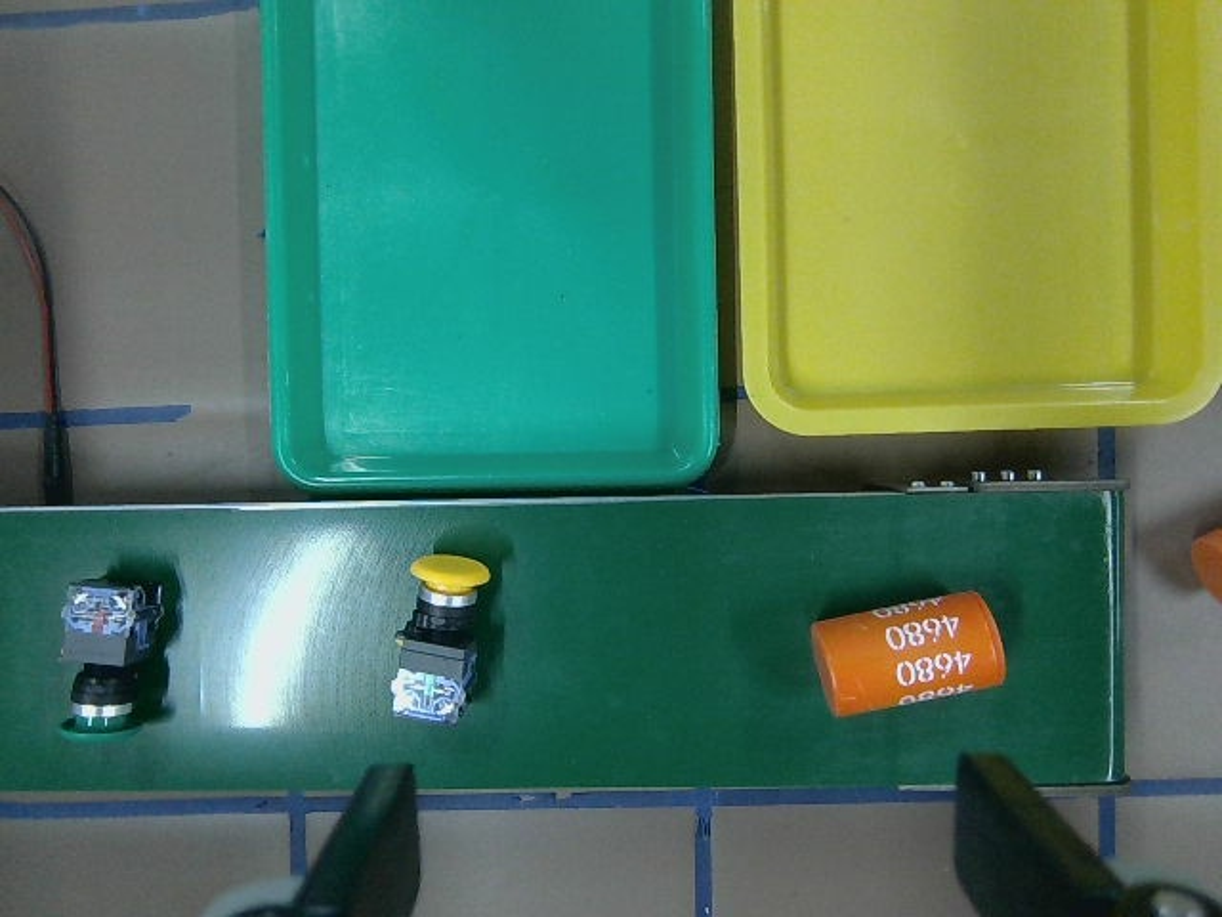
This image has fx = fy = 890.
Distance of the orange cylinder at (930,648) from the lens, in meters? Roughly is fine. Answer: 0.43 m.
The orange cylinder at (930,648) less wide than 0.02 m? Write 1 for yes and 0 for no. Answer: 0
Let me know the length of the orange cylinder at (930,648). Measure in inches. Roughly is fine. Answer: 4 in.
